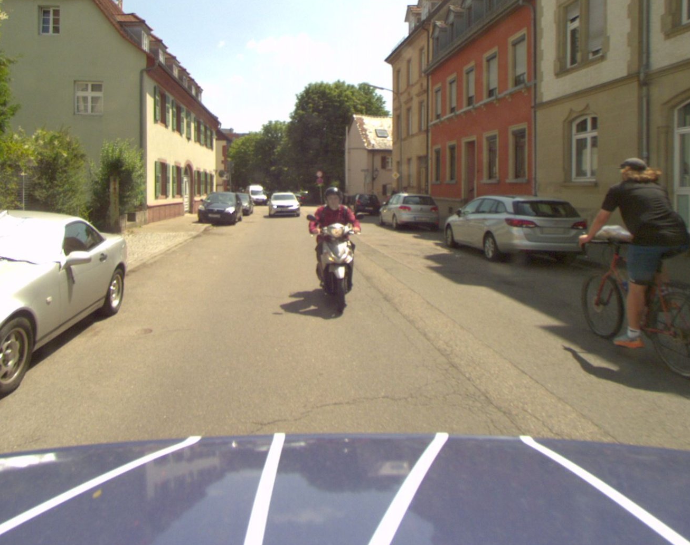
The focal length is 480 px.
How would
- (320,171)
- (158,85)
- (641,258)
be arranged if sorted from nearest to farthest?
1. (641,258)
2. (158,85)
3. (320,171)

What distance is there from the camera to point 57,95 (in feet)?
57.1

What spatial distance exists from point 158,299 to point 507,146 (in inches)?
608

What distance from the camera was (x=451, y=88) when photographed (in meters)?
24.3

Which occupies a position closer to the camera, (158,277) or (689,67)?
(158,277)

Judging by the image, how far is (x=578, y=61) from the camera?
13.9 meters

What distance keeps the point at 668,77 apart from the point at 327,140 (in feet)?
142

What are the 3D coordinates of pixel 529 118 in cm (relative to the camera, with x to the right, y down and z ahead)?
(623, -539, 1698)

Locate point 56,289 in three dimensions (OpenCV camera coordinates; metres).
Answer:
(-2.69, 0.17, 4.21)

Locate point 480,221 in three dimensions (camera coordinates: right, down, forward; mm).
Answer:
(3020, -1250, 11657)

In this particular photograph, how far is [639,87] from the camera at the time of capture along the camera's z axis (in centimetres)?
1173

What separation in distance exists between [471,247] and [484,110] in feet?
35.0

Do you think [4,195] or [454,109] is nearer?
[4,195]

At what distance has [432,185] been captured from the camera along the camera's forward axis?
27.8 m

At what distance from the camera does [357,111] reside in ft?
177

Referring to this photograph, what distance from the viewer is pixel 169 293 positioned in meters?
7.76

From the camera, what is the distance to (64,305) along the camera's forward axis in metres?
4.38

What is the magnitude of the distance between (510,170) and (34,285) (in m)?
17.5

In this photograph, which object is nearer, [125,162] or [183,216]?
[125,162]

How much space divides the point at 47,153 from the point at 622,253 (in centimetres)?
1128

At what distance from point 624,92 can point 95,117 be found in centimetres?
1817

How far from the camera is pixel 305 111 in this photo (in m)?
55.7

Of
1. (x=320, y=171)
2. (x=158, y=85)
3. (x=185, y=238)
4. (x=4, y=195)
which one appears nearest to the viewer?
(x=4, y=195)
